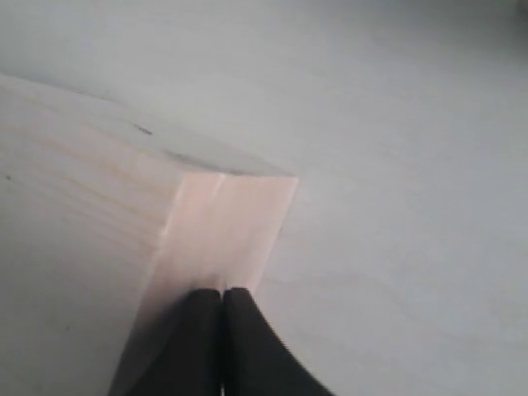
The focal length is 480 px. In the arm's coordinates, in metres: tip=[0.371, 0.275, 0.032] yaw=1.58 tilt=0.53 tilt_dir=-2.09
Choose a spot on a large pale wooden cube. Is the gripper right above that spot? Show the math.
Large pale wooden cube: at (66, 215)
Going straight down, the gripper lands at: (288, 275)
Error right in the picture ~ -0.028 m
Error up in the picture ~ 0.028 m
Picture right, in the arm's axes = (cos(yaw), sin(yaw)) = (cos(1.58), sin(1.58)) = (-0.009, 1.000)
Picture up, in the arm's axes = (-sin(yaw), cos(yaw)) = (-1.000, -0.009)
Move = error right * picture right + error up * picture up = -0.028 * (-0.009, 1.000) + 0.028 * (-1.000, -0.009) = (-0.028, -0.028) m
Goal = tip + move = (0.371, 0.275) + (-0.028, -0.028) = (0.343, 0.247) m
Length of the move = sqrt((-0.028)**2 + (-0.028)**2) = 0.040 m
Lined up (within 0.02 m)? 0.040 >= 0.02, so no
